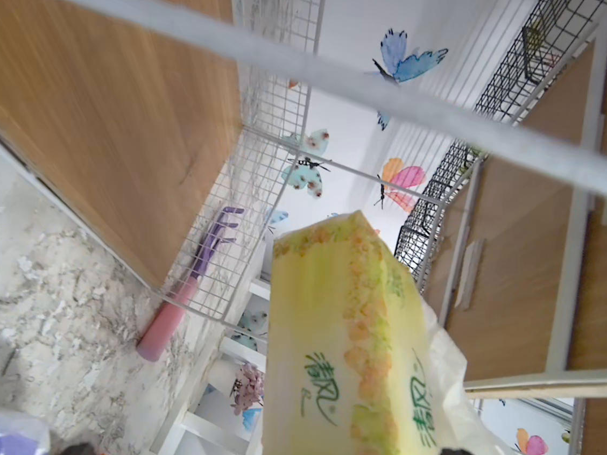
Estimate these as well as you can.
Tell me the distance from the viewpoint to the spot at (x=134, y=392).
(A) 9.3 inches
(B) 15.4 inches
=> B
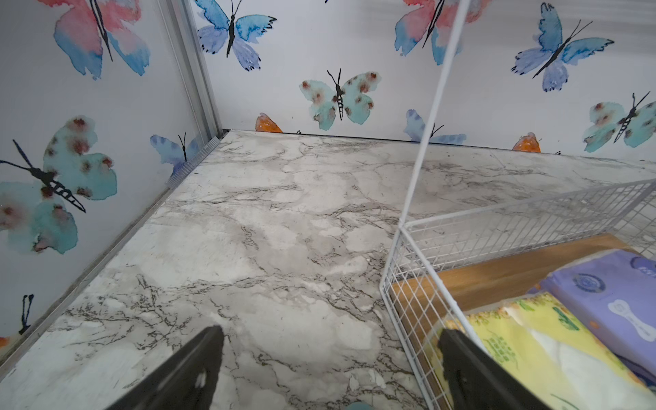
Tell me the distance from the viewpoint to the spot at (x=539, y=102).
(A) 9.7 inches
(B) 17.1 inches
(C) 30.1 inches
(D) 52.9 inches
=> B
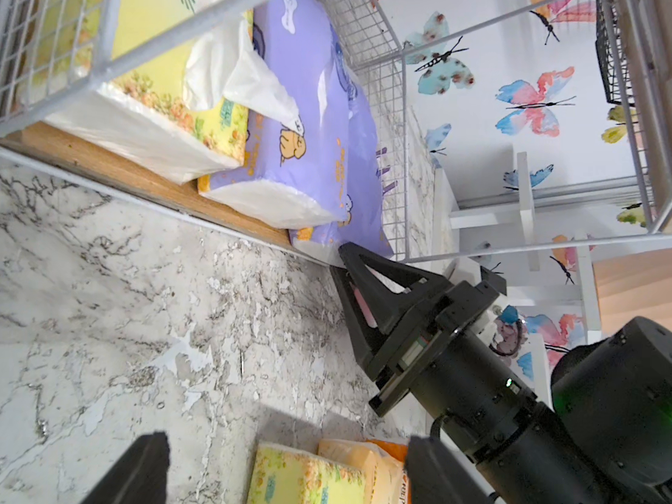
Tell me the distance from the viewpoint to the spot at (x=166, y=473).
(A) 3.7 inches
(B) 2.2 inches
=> A
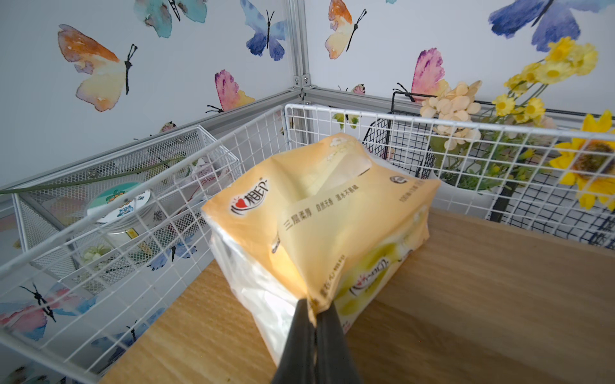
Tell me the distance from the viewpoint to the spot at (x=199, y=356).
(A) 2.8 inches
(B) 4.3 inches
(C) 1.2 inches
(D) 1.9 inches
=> B
